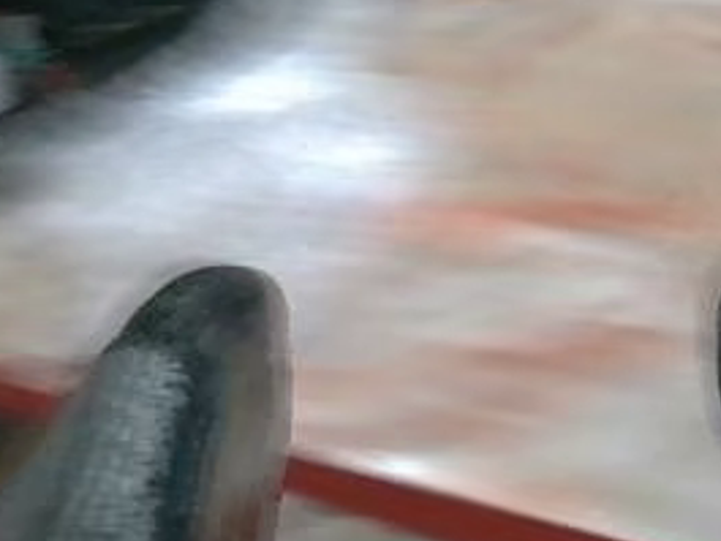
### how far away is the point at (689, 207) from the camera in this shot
That's 40.1 cm.

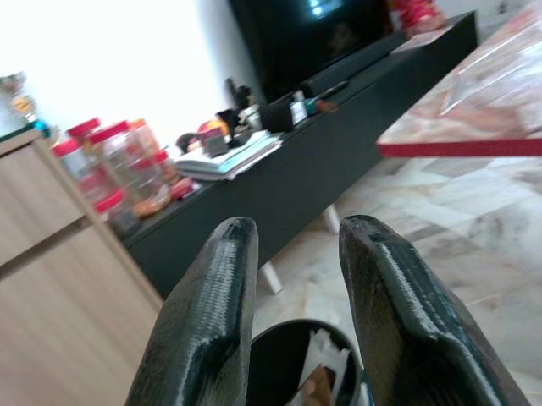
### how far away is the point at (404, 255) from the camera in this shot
That's 7.0 cm.

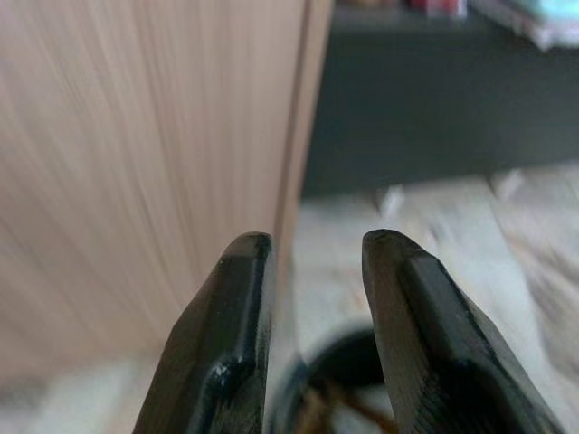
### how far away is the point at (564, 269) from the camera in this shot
That's 94.9 cm.

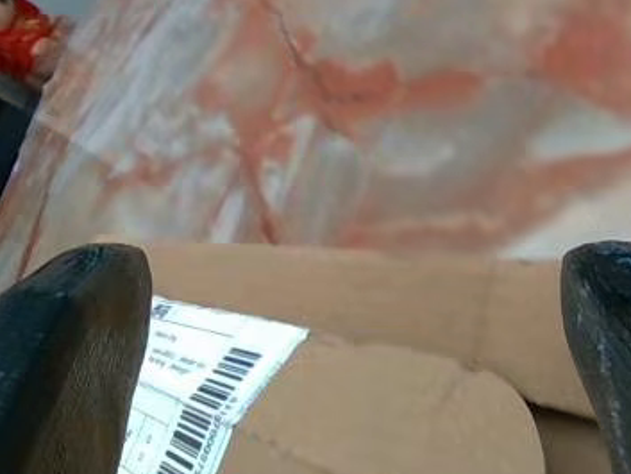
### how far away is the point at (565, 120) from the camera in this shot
That's 17.8 cm.

